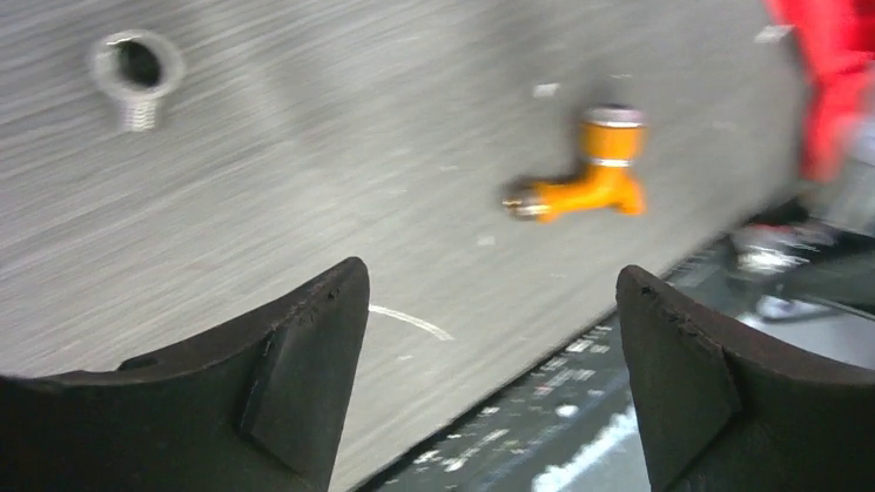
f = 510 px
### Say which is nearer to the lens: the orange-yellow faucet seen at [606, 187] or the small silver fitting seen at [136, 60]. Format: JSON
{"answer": "small silver fitting"}

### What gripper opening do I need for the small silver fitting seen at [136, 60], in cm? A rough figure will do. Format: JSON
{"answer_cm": 3}

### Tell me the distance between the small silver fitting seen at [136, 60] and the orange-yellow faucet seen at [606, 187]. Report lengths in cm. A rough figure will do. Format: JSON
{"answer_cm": 27}

